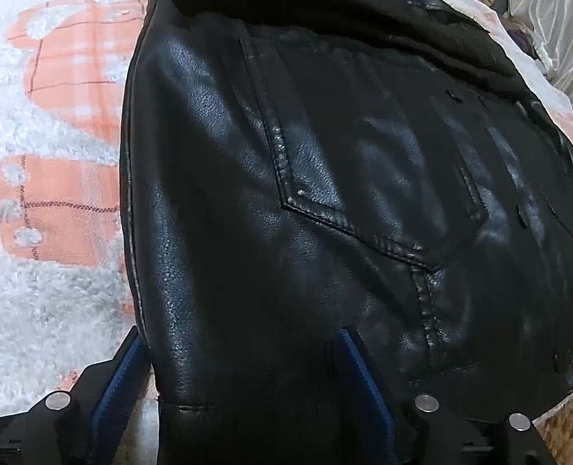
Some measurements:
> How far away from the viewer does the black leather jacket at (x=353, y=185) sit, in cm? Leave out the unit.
13.3
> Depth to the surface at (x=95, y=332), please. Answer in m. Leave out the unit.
0.093
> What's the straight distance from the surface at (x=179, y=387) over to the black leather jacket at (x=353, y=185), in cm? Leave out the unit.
9.6
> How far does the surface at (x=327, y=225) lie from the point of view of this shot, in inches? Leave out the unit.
4.7
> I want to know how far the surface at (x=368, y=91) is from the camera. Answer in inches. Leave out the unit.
7.3
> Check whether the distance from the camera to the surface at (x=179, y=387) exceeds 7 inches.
No
